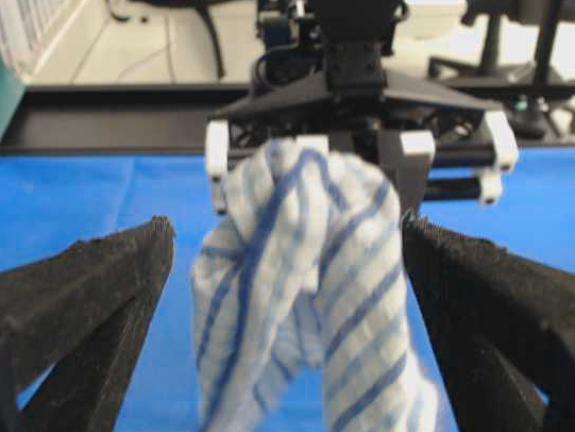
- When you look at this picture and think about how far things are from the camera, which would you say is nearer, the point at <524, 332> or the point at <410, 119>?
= point at <524, 332>
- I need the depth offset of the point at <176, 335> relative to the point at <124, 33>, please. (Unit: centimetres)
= -243.9
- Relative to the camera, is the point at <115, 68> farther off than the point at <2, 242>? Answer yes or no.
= yes
